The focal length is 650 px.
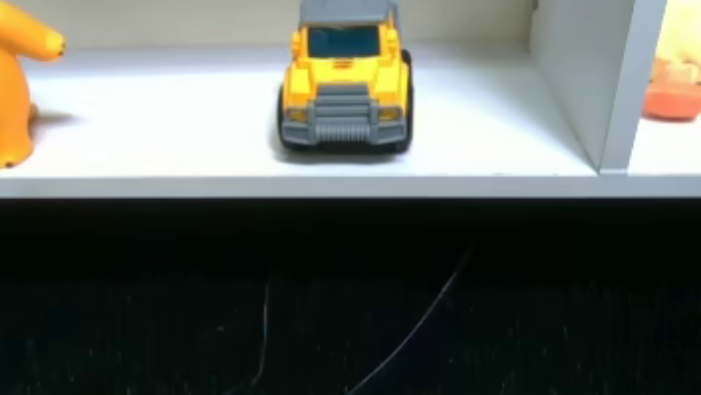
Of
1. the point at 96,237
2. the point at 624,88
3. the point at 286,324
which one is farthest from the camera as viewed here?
the point at 96,237

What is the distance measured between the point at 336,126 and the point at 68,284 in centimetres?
20.9

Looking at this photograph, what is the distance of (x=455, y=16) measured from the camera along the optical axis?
1.500 ft

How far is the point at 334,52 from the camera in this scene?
0.29 m

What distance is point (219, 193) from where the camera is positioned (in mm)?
302

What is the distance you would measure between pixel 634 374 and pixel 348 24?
211 millimetres

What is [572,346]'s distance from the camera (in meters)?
0.33

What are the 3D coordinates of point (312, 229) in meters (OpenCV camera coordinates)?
(-0.026, 0.022, 0.429)

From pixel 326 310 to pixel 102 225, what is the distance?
7.41 inches

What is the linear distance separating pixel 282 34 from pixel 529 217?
0.696 feet

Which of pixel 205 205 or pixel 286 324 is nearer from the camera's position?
pixel 286 324

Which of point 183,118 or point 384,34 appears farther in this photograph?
point 183,118

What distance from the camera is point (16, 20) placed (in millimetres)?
301

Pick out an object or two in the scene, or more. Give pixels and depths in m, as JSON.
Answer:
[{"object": "yellow truck", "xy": [346, 72], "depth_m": 0.283}]

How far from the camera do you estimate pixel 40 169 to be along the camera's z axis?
1.013 feet

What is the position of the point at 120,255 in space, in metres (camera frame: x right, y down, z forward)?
(-0.150, 0.038, 0.408)

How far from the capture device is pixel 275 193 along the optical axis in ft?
0.98

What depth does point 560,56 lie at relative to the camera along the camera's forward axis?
36.2 centimetres
